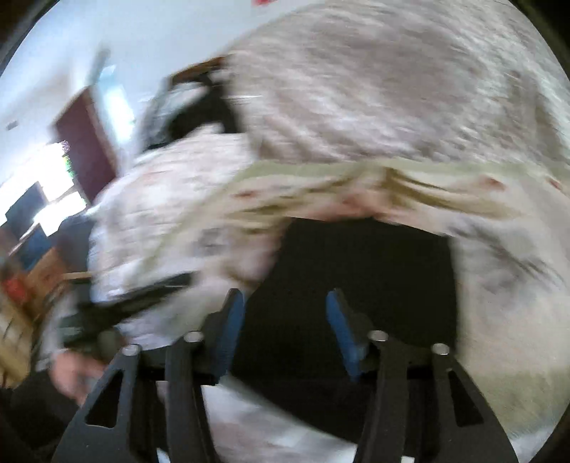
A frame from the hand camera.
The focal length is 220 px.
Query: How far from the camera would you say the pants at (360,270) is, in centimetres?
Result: about 20.6 cm
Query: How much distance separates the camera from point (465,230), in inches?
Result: about 7.8 in
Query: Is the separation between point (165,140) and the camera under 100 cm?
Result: yes
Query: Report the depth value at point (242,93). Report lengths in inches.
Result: about 22.4 in
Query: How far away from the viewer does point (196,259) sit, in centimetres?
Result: about 32.8 cm
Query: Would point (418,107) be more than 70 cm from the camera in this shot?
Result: no
